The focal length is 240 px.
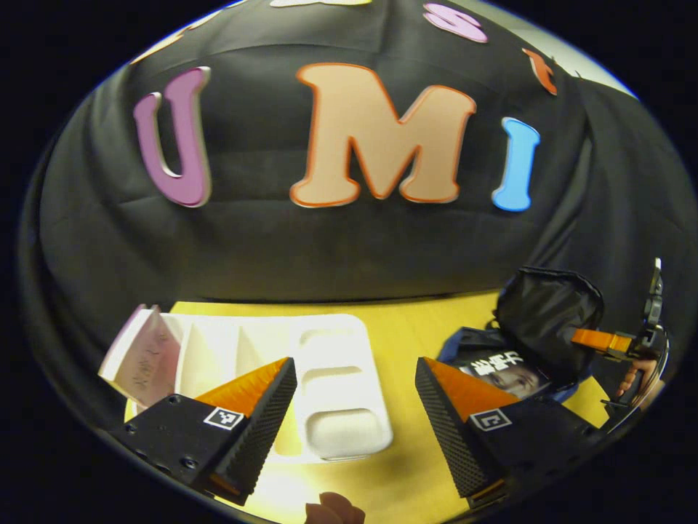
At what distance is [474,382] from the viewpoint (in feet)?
0.315

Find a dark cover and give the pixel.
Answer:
(512, 372)

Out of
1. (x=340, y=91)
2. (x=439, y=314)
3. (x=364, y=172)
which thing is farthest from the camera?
(x=439, y=314)

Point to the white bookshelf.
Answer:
[329, 379]

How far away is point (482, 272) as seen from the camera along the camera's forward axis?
0.591 m

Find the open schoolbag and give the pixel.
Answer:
[458,346]

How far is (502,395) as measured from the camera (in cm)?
7.6

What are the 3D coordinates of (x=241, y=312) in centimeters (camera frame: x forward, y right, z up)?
(52.8, -27.0, -14.2)

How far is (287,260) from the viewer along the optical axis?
1.472 ft

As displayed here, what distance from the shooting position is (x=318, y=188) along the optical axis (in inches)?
14.60

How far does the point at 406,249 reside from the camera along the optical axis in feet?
1.604

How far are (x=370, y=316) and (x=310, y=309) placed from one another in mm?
156

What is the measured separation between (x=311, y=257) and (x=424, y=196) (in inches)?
10.32

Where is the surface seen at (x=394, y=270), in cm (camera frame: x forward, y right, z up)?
(51.5, 10.2, -2.1)

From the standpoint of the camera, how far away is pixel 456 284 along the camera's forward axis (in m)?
0.597

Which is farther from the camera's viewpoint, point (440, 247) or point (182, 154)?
point (440, 247)

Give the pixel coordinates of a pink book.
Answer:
[145,356]

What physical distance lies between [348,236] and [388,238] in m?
0.083

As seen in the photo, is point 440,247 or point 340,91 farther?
point 440,247

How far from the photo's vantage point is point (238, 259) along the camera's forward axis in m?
0.427

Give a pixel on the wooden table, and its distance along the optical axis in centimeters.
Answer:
(417, 327), 56.5 centimeters

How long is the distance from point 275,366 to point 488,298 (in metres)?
0.764
